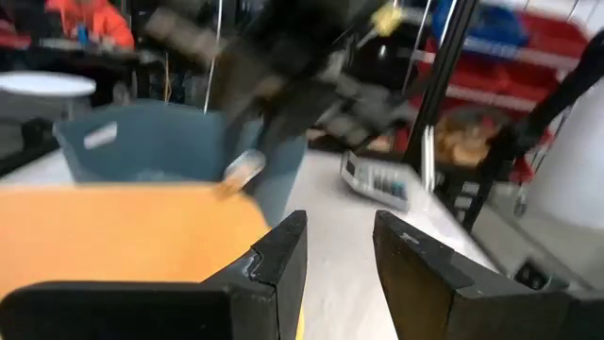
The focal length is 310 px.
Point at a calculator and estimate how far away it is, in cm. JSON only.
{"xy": [372, 179], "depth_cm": 61.8}
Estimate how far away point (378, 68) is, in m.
2.675
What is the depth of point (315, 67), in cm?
20.7
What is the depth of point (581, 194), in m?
2.847
